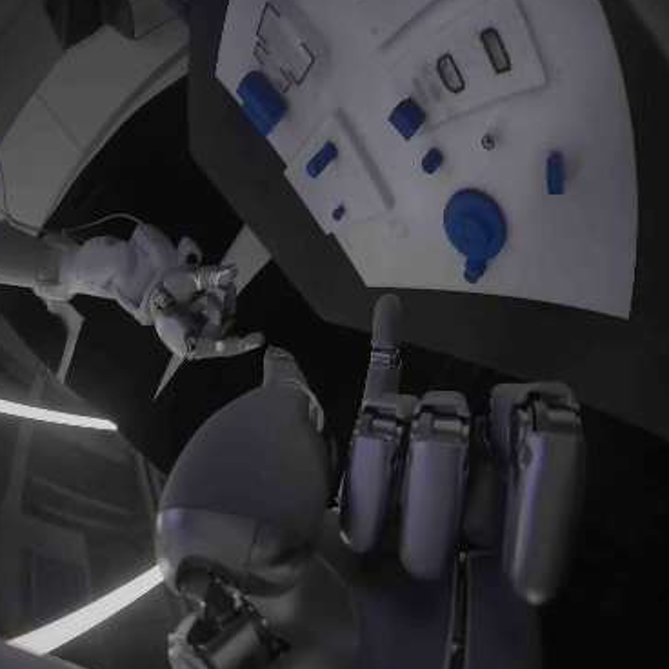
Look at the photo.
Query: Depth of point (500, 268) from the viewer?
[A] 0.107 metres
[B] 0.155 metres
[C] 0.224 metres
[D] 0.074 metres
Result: [C]
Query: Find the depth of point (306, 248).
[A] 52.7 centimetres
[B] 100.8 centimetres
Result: [A]
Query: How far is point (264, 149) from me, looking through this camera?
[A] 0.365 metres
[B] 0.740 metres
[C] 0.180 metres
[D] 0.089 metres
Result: [A]
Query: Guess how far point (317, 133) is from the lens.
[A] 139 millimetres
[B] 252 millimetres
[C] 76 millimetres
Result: [B]
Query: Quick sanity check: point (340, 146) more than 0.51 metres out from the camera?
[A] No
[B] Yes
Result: [A]
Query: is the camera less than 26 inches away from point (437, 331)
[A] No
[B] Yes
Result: [B]
